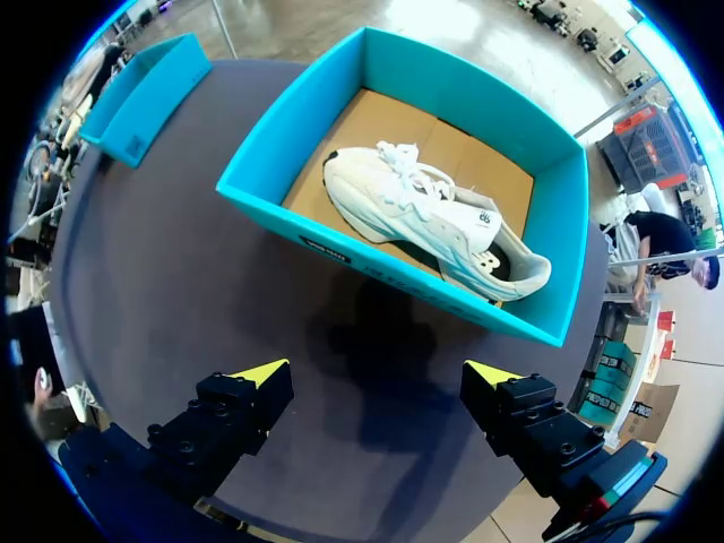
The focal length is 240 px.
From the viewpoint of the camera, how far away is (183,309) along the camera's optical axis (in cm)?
27.7

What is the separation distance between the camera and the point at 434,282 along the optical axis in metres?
0.18

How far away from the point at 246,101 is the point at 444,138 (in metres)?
0.37

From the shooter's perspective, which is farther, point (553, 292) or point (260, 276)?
point (260, 276)

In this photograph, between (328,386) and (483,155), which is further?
(483,155)

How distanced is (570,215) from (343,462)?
49.4 cm

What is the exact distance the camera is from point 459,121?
31.6 cm

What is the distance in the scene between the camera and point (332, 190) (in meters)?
0.26

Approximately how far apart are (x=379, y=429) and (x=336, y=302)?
200 millimetres

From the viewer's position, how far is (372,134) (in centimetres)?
31.7

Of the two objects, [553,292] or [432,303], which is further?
[432,303]

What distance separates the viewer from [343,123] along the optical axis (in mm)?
312

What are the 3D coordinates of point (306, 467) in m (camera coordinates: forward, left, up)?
(0.286, 0.118, -0.310)

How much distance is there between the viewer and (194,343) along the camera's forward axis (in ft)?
0.91

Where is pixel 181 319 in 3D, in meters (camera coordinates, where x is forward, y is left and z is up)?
(0.275, 0.308, -0.065)

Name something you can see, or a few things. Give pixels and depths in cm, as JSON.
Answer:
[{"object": "white shoe", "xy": [434, 221], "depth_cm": 21.4}]

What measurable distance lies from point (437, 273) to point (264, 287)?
23.5 centimetres

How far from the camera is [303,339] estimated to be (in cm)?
29.8
